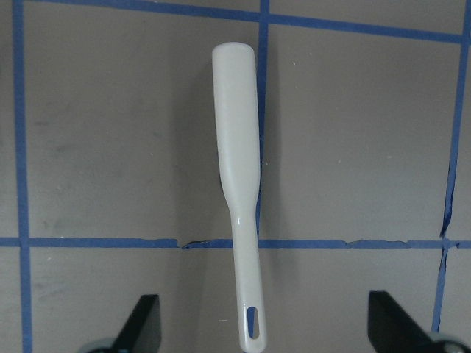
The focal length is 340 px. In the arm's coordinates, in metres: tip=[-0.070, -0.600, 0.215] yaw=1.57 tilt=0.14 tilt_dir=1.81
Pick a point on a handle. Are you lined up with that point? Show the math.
Handle: at (234, 79)
Spot straight below the gripper: (222, 218)
Offset right in the image ≈ 0.009 m
Offset up in the image ≈ 0.138 m
Image right, in the arm's axes = (cos(yaw), sin(yaw)) = (cos(1.57), sin(1.57)) = (0.001, 1.000)
Image up, in the arm's axes = (-sin(yaw), cos(yaw)) = (-1.000, 0.001)
Move = offset right × image right + offset up × image up = 0.009 × (0.001, 1.000) + 0.138 × (-1.000, 0.001) = (-0.138, 0.009) m
New position = tip + move = (-0.070, -0.600) + (-0.138, 0.009) = (-0.208, -0.591) m
Distance to move = √((-0.138)² + 0.009²) = 0.138 m
Lined up (within 0.02 m)? 0.138 ≥ 0.02, so no
